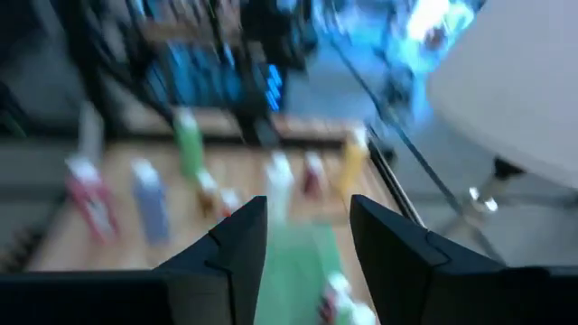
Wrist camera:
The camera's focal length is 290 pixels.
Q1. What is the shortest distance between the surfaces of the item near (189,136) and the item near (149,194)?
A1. 14.9 cm.

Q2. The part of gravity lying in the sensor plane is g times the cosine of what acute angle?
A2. 39 deg.

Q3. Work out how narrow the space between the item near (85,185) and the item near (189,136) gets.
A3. 17.5 cm.

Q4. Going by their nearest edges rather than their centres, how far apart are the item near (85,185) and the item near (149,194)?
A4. 4.7 cm.

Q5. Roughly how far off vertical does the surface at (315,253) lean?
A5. 89 deg.

